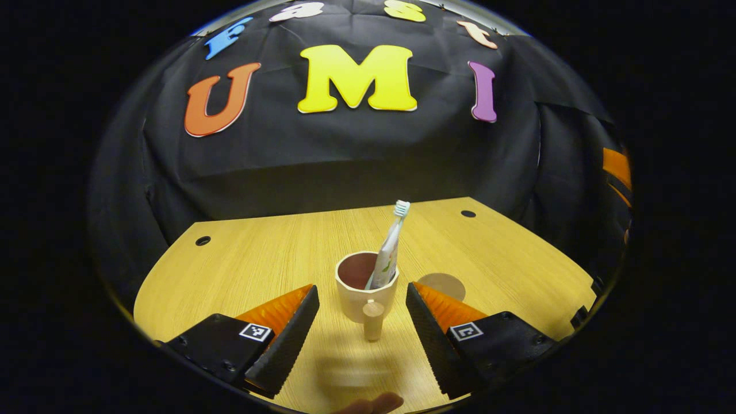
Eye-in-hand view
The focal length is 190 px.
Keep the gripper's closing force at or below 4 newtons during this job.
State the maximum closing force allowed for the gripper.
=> The maximum closing force allowed is 4 newtons.
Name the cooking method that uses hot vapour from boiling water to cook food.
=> Steaming
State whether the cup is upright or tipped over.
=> The cup is standing upright.
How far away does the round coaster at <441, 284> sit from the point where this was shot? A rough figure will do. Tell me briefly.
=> Depth: 26 centimetres.
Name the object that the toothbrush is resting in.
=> The cup
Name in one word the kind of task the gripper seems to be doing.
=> Grasping
